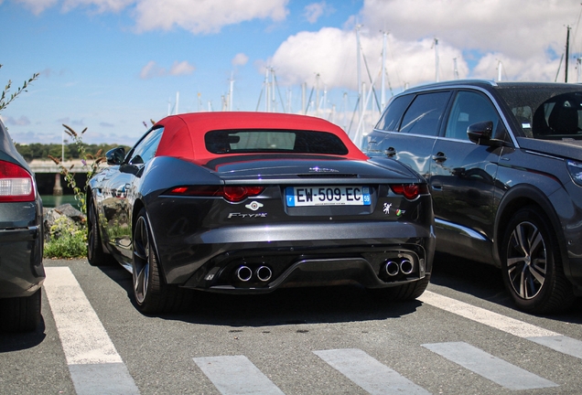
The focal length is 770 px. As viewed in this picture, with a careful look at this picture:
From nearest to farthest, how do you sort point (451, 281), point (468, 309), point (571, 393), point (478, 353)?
1. point (571, 393)
2. point (478, 353)
3. point (468, 309)
4. point (451, 281)

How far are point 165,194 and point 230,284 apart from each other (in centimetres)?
75

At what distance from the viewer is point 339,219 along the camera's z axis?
16.7 ft

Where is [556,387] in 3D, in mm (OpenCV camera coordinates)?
(1325, 946, 3854)

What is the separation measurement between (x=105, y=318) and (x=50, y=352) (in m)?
0.98

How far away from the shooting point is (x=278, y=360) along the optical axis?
4328 millimetres

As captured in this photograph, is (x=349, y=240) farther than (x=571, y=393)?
Yes

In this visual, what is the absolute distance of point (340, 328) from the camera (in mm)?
5164

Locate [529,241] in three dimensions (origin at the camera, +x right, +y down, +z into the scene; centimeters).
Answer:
(179, 33, 580)

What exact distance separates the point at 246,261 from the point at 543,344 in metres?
1.91

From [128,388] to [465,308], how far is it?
9.84ft

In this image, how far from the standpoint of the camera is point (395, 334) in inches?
197

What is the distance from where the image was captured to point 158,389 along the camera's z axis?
3.78 m

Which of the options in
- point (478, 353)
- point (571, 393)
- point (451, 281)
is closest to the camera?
point (571, 393)

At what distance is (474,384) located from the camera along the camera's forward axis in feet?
12.8

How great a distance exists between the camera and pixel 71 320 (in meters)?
5.41

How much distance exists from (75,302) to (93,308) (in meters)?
0.33

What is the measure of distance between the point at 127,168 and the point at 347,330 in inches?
95.9

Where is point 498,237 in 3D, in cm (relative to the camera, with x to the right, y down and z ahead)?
(165, 32, 617)

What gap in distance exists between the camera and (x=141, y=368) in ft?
13.7

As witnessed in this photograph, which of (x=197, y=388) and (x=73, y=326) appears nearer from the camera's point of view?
(x=197, y=388)

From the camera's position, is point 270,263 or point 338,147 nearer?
point 270,263

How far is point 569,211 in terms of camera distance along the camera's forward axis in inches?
209
